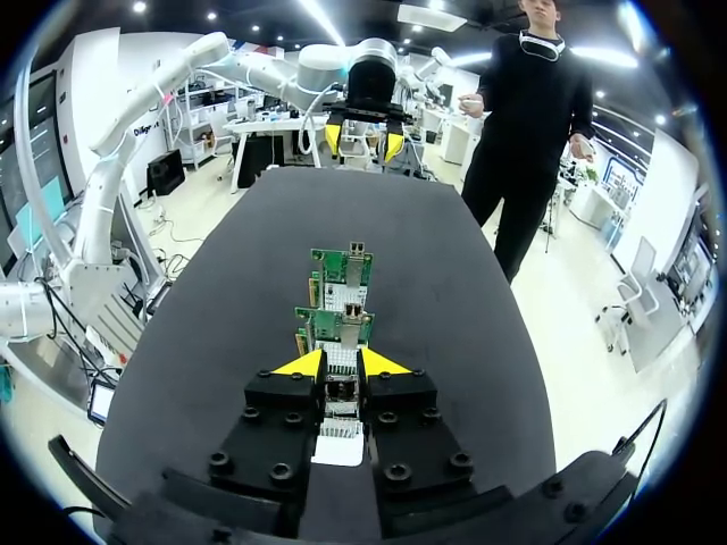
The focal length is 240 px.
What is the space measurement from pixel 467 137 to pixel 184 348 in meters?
4.16

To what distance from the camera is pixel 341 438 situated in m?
0.22

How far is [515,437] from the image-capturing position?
0.664 feet

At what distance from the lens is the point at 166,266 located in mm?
1486

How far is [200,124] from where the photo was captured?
2.72 m

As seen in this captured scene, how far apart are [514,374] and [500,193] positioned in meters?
0.92

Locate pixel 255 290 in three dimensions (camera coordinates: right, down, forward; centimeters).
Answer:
(-16.4, 4.3, 39.0)

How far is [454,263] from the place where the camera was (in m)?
0.46

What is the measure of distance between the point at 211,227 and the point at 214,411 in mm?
2036

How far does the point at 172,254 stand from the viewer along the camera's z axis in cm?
158.9

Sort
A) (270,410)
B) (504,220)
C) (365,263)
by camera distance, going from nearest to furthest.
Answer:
(270,410) < (365,263) < (504,220)

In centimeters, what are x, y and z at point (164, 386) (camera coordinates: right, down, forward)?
(-27.2, 17.7, 23.7)

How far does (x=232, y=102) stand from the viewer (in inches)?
125.23

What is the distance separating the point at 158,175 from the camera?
7.398 ft

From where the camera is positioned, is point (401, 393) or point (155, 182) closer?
point (401, 393)

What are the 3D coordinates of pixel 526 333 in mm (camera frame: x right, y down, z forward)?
(315, 122, 333)

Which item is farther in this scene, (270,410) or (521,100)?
(521,100)

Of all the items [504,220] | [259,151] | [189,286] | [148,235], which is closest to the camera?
[189,286]

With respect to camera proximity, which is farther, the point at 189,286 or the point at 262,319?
the point at 189,286

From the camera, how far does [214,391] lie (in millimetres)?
252

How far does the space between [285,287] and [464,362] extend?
12.19 inches

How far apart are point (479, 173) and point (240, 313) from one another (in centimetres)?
107.8

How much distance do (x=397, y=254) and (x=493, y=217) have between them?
2351mm
